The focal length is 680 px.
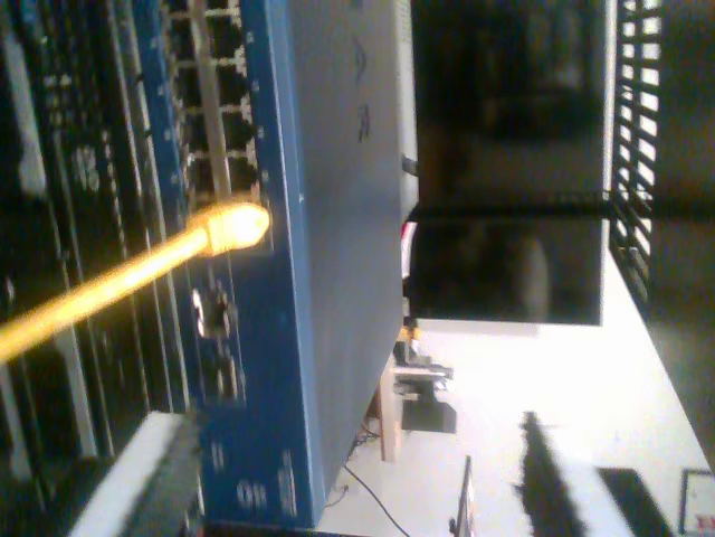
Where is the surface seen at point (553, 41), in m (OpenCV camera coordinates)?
(0.209, -0.249, 0.763)

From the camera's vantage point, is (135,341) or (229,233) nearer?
(229,233)

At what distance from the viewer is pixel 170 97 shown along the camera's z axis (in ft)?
0.69

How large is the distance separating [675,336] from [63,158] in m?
0.28

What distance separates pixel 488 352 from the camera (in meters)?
2.28

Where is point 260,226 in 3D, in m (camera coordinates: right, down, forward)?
(-0.033, -0.012, 0.213)

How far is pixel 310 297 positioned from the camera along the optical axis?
0.24 metres

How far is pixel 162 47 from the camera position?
0.674ft

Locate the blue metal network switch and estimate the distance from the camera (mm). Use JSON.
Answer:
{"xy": [268, 368], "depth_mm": 231}

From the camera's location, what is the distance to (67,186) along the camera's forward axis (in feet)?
0.70

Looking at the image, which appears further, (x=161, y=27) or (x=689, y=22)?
(x=689, y=22)

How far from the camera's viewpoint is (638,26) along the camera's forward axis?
44.6cm

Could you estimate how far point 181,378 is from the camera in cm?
23.8

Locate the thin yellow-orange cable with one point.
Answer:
(101, 293)

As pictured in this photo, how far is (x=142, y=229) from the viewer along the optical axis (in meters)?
0.22

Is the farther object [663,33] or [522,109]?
[522,109]

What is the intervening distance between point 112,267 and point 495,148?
66.8 cm

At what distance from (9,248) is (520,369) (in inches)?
86.03

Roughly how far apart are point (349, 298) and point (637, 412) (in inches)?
90.18
